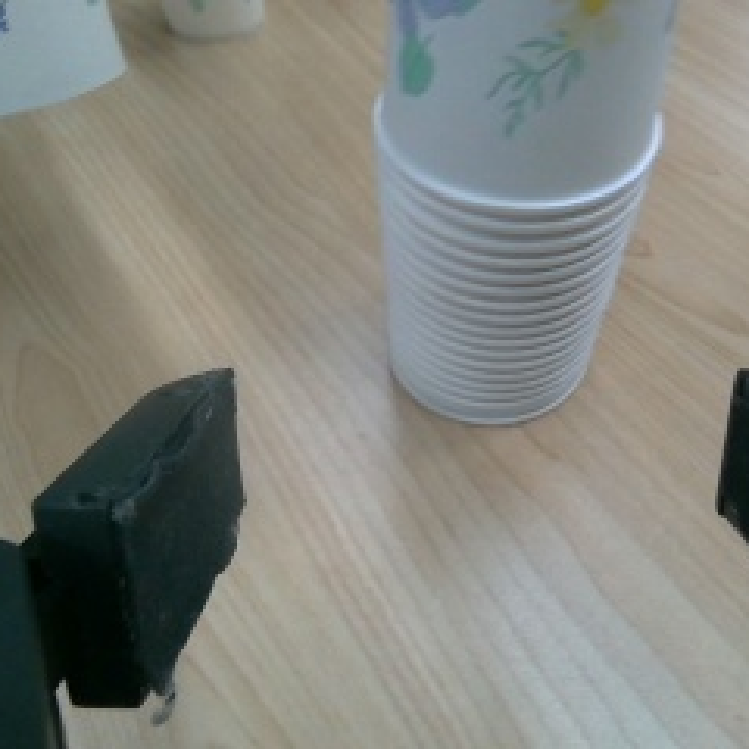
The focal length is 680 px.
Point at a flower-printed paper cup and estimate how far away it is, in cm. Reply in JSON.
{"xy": [522, 95], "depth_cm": 13.5}
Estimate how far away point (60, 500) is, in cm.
6.4
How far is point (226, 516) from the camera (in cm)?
8.9
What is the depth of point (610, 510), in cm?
21.2
